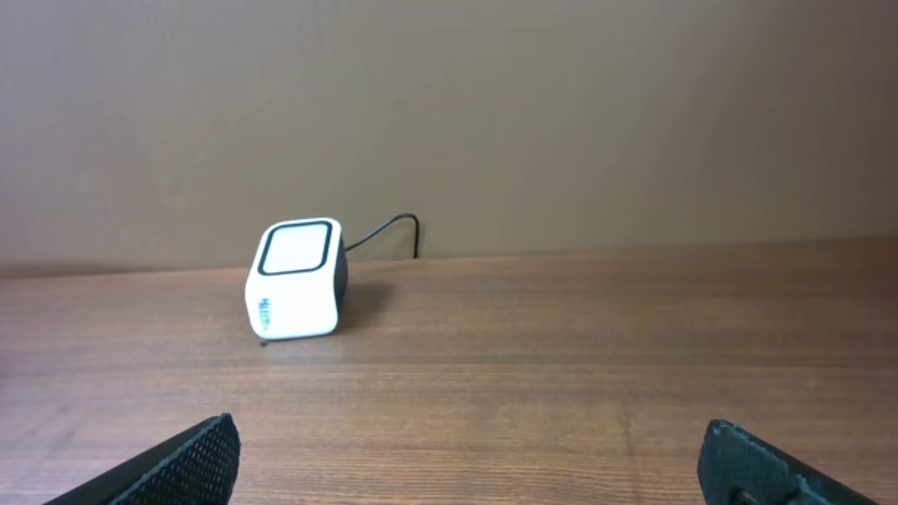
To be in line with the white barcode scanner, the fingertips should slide seventeen centimetres to the left.
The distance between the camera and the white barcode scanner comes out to forty-seven centimetres.
